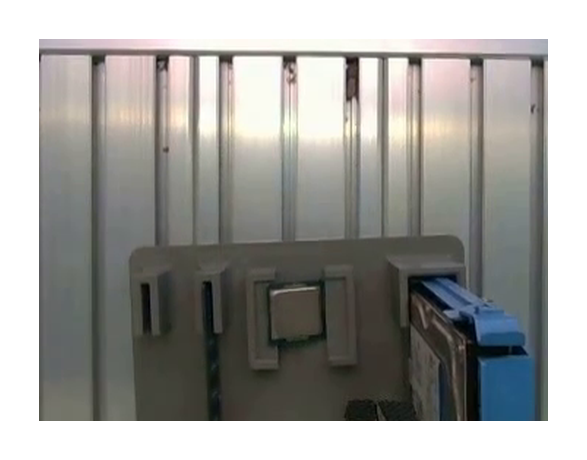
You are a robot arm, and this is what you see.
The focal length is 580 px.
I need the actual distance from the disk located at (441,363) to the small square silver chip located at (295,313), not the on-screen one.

0.122 m.

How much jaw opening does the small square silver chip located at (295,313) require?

0.032 m.

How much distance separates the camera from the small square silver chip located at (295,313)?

0.350 m.

